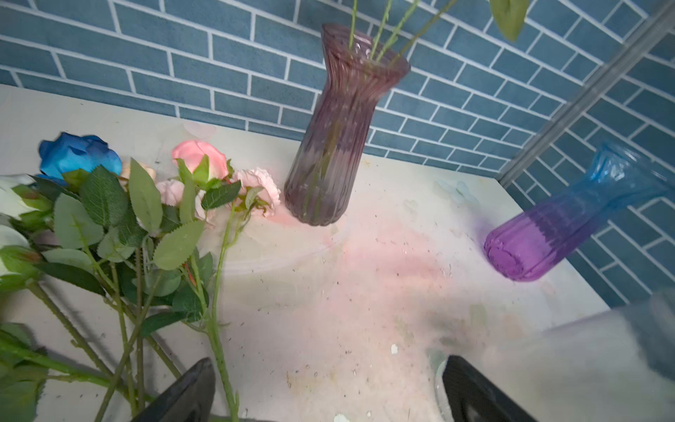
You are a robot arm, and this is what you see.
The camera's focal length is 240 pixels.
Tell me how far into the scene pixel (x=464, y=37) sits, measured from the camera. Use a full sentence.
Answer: Pixel (x=464, y=37) is at a depth of 451mm.
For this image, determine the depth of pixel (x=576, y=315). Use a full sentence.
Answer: Measured from the camera, pixel (x=576, y=315) is 437mm away.
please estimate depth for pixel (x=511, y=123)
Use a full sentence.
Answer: The z-distance from the camera to pixel (x=511, y=123) is 619mm.
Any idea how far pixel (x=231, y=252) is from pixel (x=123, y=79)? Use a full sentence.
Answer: Pixel (x=123, y=79) lies at a distance from pixel (x=231, y=252) of about 358mm.
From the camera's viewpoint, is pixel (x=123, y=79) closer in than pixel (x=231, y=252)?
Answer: Nope
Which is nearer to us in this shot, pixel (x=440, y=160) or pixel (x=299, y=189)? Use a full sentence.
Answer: Between pixel (x=440, y=160) and pixel (x=299, y=189), the lens is nearest to pixel (x=299, y=189).
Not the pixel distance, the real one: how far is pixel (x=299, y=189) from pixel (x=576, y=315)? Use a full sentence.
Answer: In the real scene, pixel (x=299, y=189) and pixel (x=576, y=315) are separated by 551mm, point to point.
